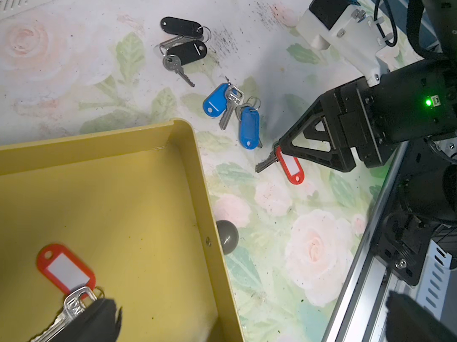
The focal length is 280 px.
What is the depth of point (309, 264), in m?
0.306
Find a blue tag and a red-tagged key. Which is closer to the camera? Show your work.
Blue tag: pixel (249, 116), depth ≈ 32.5 cm
Red-tagged key: pixel (61, 266), depth ≈ 22.3 cm
Depths: 22.3 < 32.5
Answer: red-tagged key
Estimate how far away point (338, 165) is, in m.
0.255
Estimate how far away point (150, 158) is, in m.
0.272
